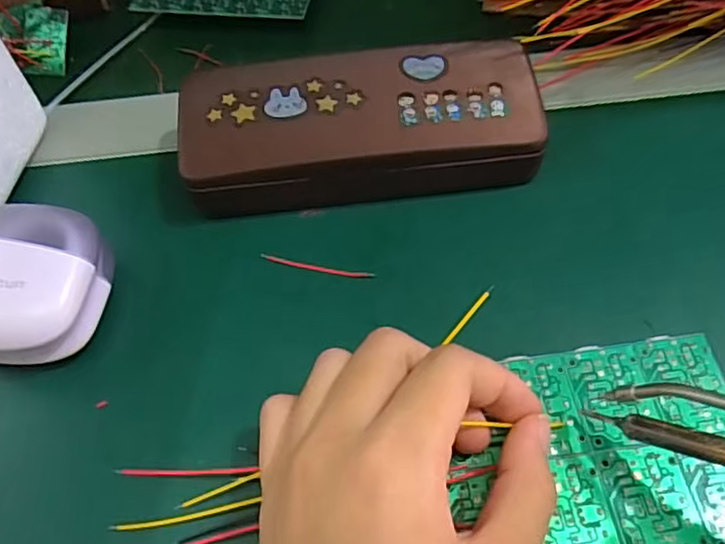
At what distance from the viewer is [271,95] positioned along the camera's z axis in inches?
10.20

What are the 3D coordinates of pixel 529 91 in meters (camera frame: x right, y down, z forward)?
(0.071, -0.076, 0.261)

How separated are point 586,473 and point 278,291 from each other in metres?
0.131

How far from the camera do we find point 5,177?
272 mm

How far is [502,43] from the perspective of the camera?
27.2 cm

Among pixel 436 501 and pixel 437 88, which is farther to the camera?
pixel 437 88

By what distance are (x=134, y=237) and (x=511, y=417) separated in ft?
0.585

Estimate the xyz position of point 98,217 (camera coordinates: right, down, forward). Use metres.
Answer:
(-0.120, -0.025, 0.280)

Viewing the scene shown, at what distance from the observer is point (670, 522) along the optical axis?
0.617 feet

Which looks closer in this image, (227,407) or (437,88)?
(227,407)

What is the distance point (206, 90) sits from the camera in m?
0.262

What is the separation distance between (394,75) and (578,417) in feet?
0.509

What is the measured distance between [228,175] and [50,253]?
0.073m

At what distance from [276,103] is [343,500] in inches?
6.71

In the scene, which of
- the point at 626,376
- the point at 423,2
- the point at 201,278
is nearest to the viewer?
the point at 626,376

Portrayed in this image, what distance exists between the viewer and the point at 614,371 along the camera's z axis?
213mm

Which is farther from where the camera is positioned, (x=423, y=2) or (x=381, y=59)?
(x=423, y=2)

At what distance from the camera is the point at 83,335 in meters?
0.234

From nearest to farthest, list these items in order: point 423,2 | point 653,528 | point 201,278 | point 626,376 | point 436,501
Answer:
point 436,501, point 653,528, point 626,376, point 201,278, point 423,2

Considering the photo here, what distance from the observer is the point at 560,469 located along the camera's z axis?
197mm

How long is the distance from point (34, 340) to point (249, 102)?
0.408 feet

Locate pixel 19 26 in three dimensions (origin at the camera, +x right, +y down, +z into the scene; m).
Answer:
(-0.190, -0.136, 0.341)

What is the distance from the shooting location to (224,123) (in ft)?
0.837
